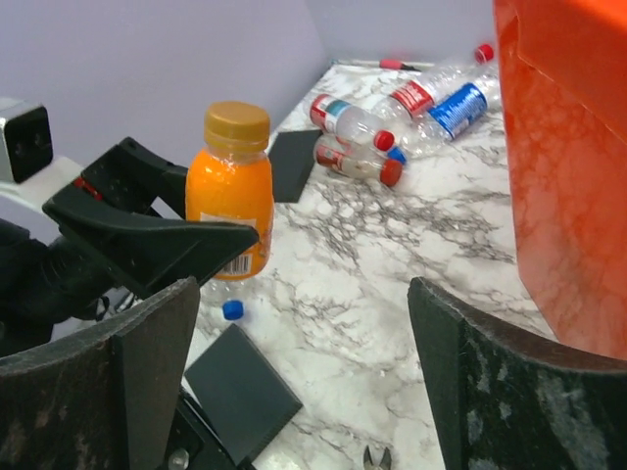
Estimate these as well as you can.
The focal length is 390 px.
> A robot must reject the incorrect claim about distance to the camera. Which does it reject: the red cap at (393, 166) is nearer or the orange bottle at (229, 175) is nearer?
The red cap is nearer
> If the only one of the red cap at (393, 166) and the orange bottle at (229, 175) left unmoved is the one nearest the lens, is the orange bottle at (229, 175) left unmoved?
Yes
